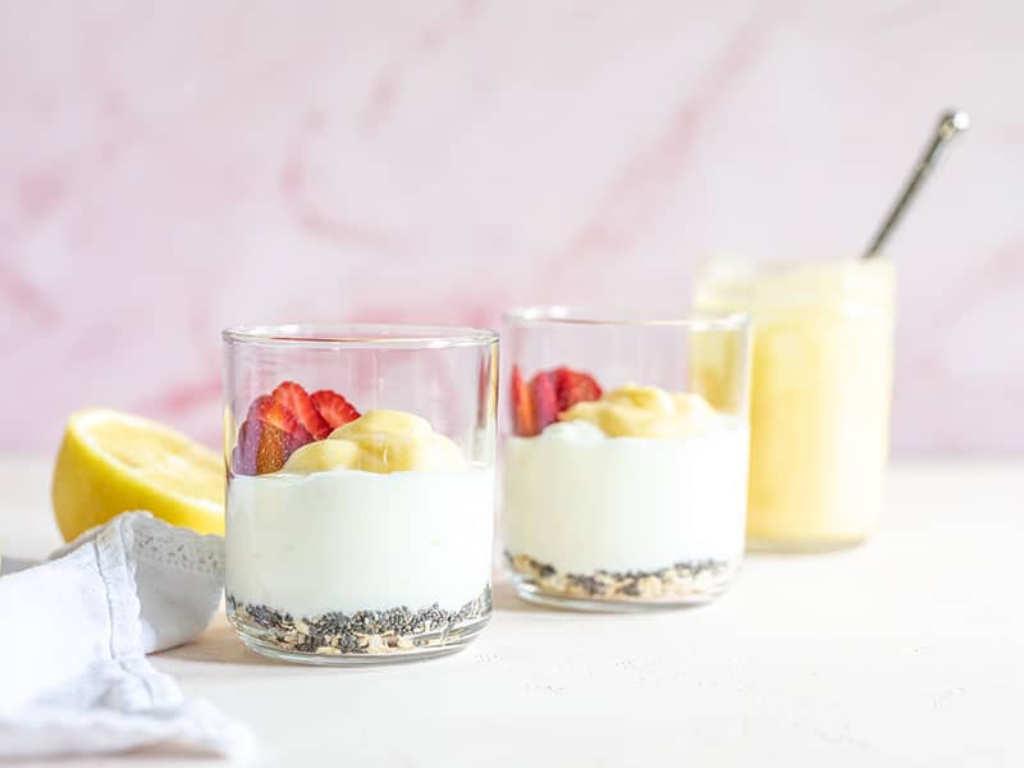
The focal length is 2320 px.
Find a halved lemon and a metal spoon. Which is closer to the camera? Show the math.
Halved lemon: at (135, 474), depth ≈ 73.7 cm
Metal spoon: at (919, 176), depth ≈ 81.6 cm
Depths: 73.7 < 81.6
Closer to the camera: halved lemon
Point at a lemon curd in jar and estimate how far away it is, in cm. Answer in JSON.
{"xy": [813, 396], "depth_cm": 81.1}
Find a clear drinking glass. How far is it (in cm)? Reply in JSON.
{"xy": [359, 489], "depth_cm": 63.5}
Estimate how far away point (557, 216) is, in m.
1.026
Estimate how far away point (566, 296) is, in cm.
103.3
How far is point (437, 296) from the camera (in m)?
1.029
